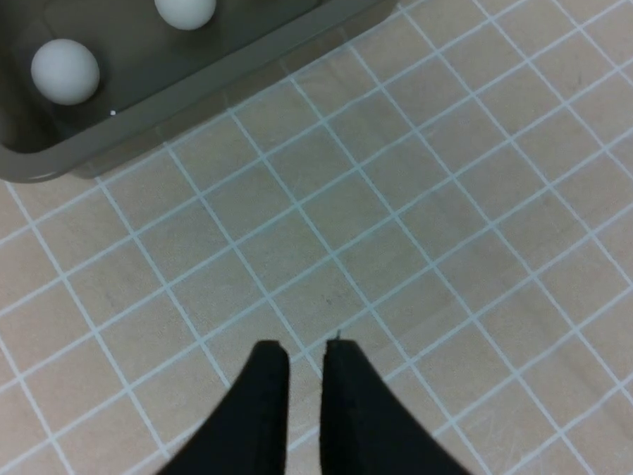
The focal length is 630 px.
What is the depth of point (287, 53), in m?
0.340
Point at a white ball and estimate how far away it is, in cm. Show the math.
Location: (65, 66)
Edge pixels: (38, 90), (91, 54)
Size in pixels = √((91 - 38)² + (90 - 54)²) = 64 px
True size ≈ 3.9 cm
Distance = focal length · true size / size in pixels = 630 · 3.9 / 64 = 38.4 cm
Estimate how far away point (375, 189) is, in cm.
41.0
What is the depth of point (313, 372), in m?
0.372
